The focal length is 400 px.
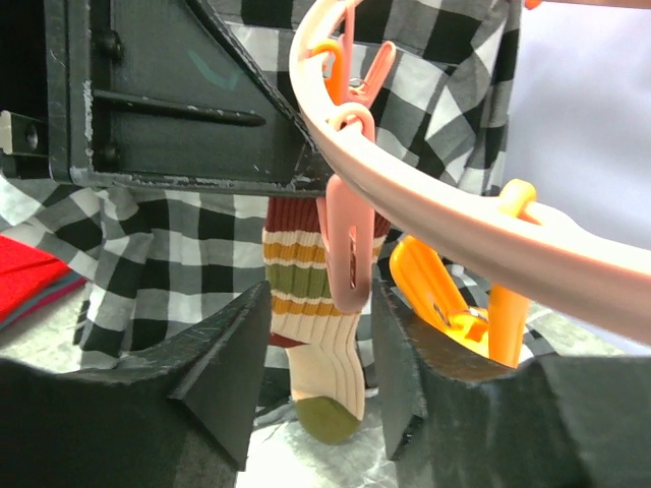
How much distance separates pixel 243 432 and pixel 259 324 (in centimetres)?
3.2

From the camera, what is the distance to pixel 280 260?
0.246m

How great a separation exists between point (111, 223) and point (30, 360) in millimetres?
223

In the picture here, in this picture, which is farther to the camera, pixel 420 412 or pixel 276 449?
pixel 276 449

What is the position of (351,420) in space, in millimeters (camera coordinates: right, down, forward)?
(18, 171, 381)

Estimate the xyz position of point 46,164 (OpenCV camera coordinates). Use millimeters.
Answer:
(-77, -21, 106)

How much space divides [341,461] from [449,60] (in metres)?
0.378

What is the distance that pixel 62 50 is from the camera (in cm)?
9.7

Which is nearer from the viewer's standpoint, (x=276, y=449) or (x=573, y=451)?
(x=573, y=451)

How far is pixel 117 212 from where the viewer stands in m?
0.378

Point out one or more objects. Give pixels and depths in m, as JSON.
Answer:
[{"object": "hanging pink clip", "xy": [351, 255], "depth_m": 0.133}]

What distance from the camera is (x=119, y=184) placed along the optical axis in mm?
108

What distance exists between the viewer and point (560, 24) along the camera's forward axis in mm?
351

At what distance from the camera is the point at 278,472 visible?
37.0 cm

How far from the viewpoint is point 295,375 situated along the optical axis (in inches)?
14.96

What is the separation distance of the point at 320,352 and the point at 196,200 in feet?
0.701

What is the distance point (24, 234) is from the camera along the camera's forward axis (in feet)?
1.242

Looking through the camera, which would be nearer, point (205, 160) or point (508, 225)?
point (508, 225)
